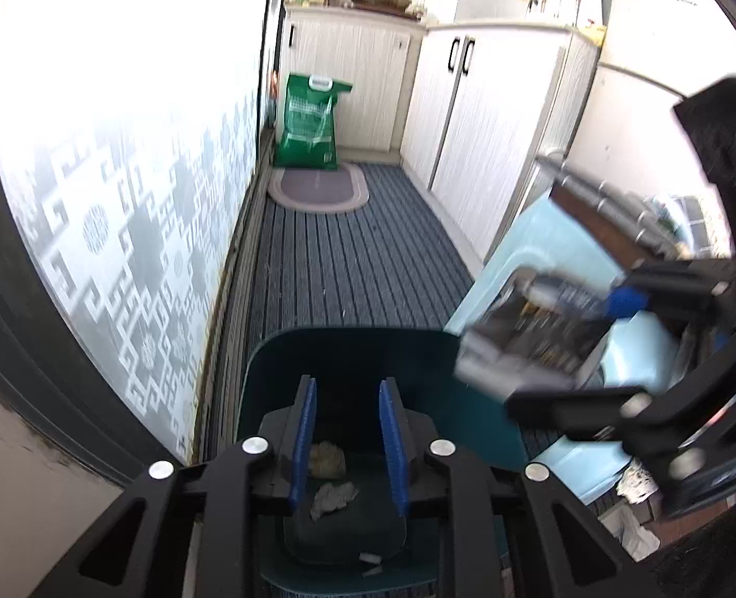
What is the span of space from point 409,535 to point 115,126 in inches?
21.83

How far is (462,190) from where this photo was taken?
88.8 cm

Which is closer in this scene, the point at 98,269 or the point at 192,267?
the point at 98,269

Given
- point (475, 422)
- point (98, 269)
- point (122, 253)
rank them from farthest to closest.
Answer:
point (475, 422) > point (122, 253) > point (98, 269)

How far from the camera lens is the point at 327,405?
1.198 feet

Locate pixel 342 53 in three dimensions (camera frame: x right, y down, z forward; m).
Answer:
(-0.083, -1.014, 1.021)

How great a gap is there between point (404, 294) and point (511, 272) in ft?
1.53

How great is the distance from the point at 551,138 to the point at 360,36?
94.1cm

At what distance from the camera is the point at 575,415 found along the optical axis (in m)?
0.08

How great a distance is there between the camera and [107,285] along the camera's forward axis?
0.15 m

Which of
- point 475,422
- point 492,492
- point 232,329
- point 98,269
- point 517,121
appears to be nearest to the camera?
point 492,492

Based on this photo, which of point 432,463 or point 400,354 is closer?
point 432,463

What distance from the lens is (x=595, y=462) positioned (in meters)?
0.18

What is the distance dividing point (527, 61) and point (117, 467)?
0.91 metres

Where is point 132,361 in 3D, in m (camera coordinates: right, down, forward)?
(-0.168, 0.044, 0.179)

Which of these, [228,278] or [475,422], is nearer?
[475,422]

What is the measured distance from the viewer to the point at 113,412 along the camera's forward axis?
134mm

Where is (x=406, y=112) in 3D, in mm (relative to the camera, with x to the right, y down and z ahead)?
(187, -847, 1262)

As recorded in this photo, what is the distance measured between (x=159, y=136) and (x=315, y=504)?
0.47 metres

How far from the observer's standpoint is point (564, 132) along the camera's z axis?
528 mm

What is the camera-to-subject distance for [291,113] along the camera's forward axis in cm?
109.3

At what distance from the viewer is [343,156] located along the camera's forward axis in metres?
1.38

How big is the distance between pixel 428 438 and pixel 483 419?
0.739 ft
